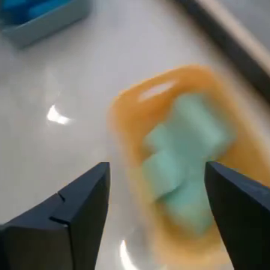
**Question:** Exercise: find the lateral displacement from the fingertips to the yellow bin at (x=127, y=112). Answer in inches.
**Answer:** left 0.9 inches

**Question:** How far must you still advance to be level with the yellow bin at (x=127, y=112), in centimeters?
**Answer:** ~11.3 centimeters

